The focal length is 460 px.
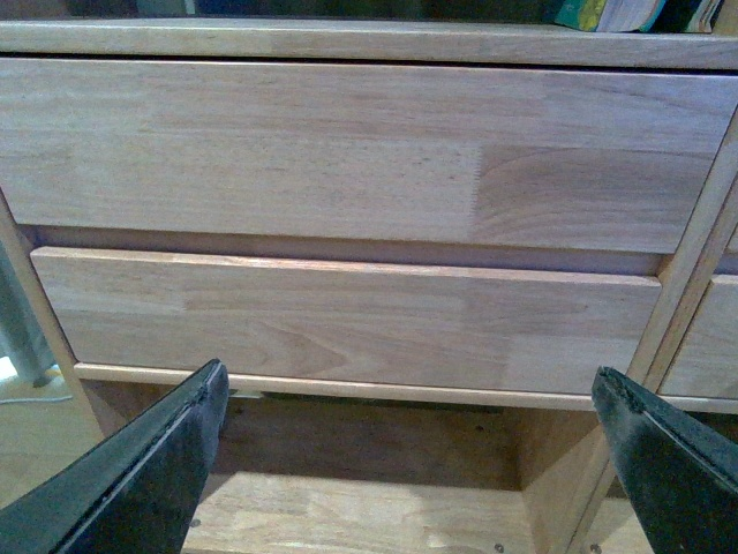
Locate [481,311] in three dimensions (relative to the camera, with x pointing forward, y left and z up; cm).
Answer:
(41.0, -10.0, -2.4)

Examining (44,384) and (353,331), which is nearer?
(353,331)

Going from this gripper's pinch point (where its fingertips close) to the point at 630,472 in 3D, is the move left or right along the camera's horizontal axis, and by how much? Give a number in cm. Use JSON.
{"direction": "right", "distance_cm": 4.2}

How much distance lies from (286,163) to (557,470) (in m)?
0.54

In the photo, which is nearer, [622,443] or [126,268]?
[622,443]

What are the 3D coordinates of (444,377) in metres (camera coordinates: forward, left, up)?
(0.456, -0.075, -0.093)

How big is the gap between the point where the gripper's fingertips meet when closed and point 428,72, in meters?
0.26

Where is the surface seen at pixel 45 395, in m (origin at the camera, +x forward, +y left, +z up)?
(1.008, 0.715, -0.247)

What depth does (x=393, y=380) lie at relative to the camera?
0.46m

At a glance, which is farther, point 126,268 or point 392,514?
point 392,514

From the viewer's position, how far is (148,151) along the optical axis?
0.35m

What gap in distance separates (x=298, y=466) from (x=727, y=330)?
25.38 inches

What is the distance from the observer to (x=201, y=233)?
0.39m

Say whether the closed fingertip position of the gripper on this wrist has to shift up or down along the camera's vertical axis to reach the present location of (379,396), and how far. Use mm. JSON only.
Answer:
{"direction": "down", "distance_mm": 94}

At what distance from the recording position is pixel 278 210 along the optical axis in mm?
370

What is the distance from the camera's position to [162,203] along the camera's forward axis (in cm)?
37.2

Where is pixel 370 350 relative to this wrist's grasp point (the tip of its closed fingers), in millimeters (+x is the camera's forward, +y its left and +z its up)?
(340, 7, -42)

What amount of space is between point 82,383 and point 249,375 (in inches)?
7.33

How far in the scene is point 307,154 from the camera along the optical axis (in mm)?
342

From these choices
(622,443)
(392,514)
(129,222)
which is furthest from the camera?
(392,514)

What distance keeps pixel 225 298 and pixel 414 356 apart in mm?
185

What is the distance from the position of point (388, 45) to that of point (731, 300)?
359mm

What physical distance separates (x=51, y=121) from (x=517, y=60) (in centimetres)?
33.9

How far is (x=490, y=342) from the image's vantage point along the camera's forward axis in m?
0.43

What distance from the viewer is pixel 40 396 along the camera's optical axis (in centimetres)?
100.4

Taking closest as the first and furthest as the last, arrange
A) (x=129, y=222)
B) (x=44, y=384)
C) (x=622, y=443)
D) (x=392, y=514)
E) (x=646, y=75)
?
(x=622, y=443) → (x=646, y=75) → (x=129, y=222) → (x=392, y=514) → (x=44, y=384)

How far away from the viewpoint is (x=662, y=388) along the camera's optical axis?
0.46 m
